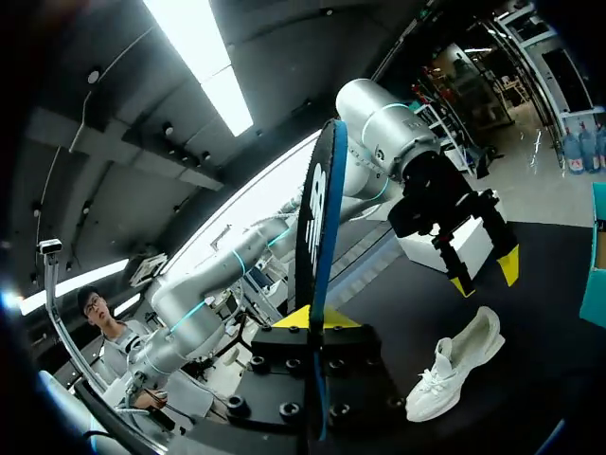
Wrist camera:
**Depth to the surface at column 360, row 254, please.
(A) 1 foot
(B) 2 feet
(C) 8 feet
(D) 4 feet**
D

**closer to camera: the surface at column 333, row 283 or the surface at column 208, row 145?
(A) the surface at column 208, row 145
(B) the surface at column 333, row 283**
B

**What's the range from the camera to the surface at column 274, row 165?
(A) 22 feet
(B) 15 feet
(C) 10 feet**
B

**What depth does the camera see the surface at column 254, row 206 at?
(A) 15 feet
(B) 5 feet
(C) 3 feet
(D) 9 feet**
A

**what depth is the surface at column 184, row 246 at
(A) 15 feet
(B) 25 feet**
A

